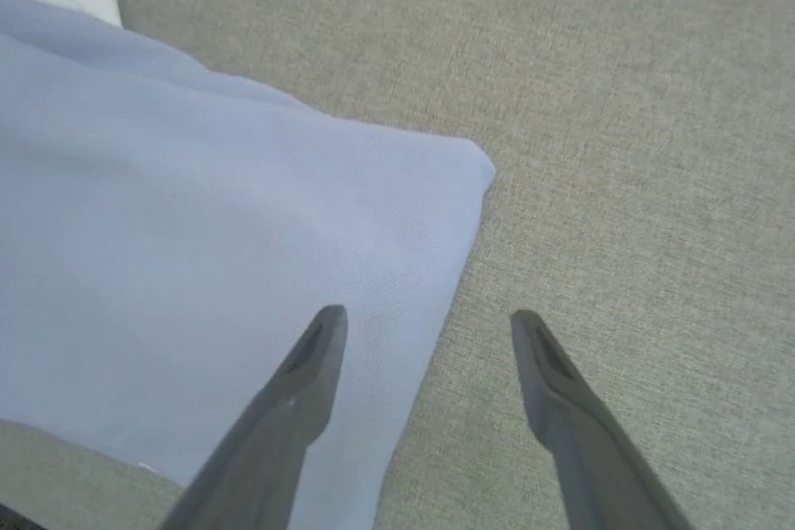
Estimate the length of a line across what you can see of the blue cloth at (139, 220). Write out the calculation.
Physical size ≈ 15.4 cm
Edge pixels: (67, 438), (193, 59)
Size in the image = √((193 - 67)² + (438 - 59)²) = 399 px
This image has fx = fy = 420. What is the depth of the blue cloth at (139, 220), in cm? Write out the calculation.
Distance from the camera = focal length × physical size / size in the image = 420 × 15.4 / 399 = 16.2 cm
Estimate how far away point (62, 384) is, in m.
0.148
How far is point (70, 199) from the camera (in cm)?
15.0
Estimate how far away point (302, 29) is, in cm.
17.3
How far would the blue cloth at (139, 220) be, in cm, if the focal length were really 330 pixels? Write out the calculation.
Distance from the camera = focal length × physical size / size in the image = 330 × 15.4 / 399 = 12.7 cm
